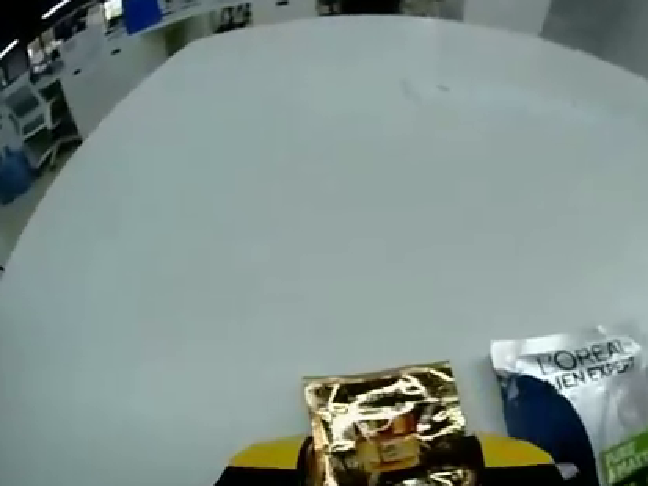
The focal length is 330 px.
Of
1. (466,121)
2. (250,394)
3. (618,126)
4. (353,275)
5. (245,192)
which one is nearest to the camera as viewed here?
(250,394)

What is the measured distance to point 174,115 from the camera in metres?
0.35

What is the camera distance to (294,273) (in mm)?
174

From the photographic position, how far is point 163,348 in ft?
0.50

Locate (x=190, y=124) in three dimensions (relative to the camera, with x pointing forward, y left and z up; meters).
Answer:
(0.320, 0.145, 0.129)

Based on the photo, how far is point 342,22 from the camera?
2.093 feet

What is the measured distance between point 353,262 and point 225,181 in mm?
124

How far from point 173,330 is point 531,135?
0.33 m

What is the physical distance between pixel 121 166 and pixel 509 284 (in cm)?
35.1

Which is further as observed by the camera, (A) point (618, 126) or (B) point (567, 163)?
(A) point (618, 126)

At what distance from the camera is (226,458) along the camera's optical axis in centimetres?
11.4

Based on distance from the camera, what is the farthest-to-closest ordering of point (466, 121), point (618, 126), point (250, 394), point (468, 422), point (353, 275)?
point (618, 126)
point (466, 121)
point (353, 275)
point (250, 394)
point (468, 422)

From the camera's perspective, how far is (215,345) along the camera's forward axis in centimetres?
15.0

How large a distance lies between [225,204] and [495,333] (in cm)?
18.2

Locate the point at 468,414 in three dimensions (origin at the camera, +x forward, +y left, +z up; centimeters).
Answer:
(11.4, -5.8, -7.0)

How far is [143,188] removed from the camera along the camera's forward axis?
0.826 ft

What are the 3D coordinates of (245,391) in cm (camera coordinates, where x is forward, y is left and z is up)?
(13.4, 3.7, -6.3)

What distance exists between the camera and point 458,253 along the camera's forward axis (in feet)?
0.56

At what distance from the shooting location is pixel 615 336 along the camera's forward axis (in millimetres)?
123

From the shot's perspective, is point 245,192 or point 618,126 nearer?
point 245,192

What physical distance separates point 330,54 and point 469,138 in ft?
0.96

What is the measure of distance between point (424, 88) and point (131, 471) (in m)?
0.41

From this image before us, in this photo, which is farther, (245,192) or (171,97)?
(171,97)
